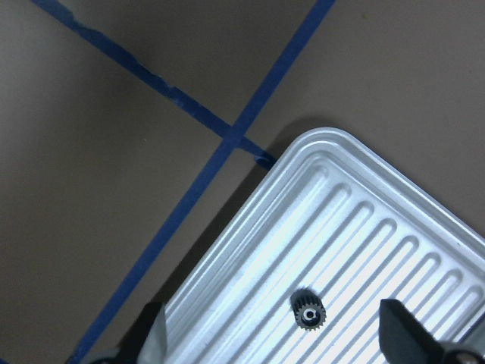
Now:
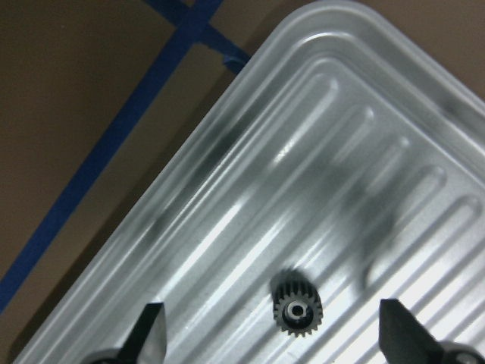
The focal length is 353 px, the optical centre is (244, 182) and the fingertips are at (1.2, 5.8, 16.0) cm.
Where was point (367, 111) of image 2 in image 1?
[346, 187]
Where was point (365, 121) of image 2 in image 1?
[346, 193]
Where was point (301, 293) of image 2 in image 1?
[312, 303]
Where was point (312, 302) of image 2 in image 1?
[319, 308]
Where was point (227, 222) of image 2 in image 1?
[260, 261]
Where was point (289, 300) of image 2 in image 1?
[305, 308]
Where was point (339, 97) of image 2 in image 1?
[329, 179]
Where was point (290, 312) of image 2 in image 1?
[305, 316]
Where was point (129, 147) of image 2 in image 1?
[193, 215]
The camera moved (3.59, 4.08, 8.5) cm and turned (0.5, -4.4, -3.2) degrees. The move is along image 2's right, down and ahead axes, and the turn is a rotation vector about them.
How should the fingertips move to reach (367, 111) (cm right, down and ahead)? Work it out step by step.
Same point in image 1: (346, 187)
Lens distortion: small
With the camera's turn undone = (346, 187) rotated by (-0.5, 4.4, 3.2) degrees = (376, 197)
Shift in y = 197 − 111 = 86 px
Pixels from centre = 197 − 182 = 15 px
Depth = (focal length × move down − pixels from centre × move ahead) / shift = (353 × 4.08 − 15 × 8.5) / 86 = (1440.24 − 127.5) / 86 = 1312.74 / 86 = 15.3 cm
Right of the camera = (x − centre x) × depth / focal length = (367 − 244) × 15.3 / 353 = 5.3 cm
Down from the camera = (y − centre y) × depth / focal length = (111 − 182) × 15.3 / 353 = -3.1 cm
From the fingertips = (right, down, depth) − fingertips = (5.3, -3.1, 15.3) − (1.2, 5.8, 16.0) = (4.1, -8.9, -0.7) cm
Is that point where the fingertips would close? no
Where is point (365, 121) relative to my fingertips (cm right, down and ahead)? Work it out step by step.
Same point in image 1: (346, 193)
Lens distortion: small
With the camera's turn undone = (346, 193) rotated by (-0.5, 4.4, 3.2) degrees = (375, 203)
Shift in y = 203 − 121 = 82 px
Pixels from centre = 203 − 182 = 21 px
Depth = (focal length × move down − pixels from centre × move ahead) / shift = (353 × 4.08 − 21 × 8.5) / 82 = (1440.24 − 178.5) / 82 = 1261.74 / 82 = 15.4 cm
Right of the camera = (x − centre x) × depth / focal length = (365 − 244) × 15.4 / 353 = 5.3 cm
Down from the camera = (y − centre y) × depth / focal length = (121 − 182) × 15.4 / 353 = -2.7 cm
From the fingertips = (right, down, depth) − fingertips = (5.3, -2.7, 15.4) − (1.2, 5.8, 16.0) = (4.1, -8.5, -0.6) cm
Is that point where the fingertips would close? no
